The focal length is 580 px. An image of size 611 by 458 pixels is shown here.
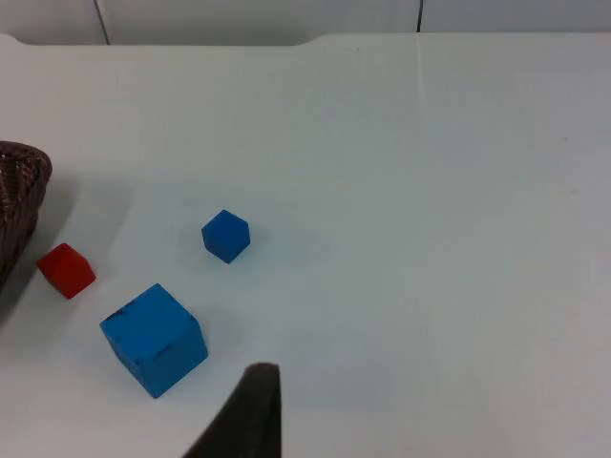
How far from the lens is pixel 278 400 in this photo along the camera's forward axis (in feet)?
0.340

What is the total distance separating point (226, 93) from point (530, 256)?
0.370 metres

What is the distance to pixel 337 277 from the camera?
48.5 centimetres

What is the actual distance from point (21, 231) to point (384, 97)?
1.286 feet

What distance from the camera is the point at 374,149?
0.589 m

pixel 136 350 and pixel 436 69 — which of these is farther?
pixel 436 69

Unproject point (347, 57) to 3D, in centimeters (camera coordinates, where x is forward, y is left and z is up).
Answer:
(69.9, -5.2, 22.5)

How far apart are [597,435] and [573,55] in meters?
0.470

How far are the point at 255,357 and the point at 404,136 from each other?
0.290 m

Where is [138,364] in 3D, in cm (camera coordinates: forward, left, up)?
(38.5, 10.9, -7.8)

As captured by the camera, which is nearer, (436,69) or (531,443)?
(531,443)

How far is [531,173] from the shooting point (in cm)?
55.8

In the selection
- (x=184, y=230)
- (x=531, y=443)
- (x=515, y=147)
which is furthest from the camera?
(x=515, y=147)

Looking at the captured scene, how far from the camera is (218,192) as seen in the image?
0.556 meters

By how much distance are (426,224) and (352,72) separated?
0.247 meters

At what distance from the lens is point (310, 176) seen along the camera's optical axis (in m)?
0.567

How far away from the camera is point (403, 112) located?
628 mm

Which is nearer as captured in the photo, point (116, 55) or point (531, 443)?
point (531, 443)

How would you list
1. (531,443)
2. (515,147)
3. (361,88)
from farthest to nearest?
(361,88) > (515,147) > (531,443)

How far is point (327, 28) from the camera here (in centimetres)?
73.2

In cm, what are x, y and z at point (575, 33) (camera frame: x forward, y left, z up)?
(71.5, -33.0, 25.8)

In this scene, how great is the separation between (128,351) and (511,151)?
408 millimetres

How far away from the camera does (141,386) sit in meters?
0.426
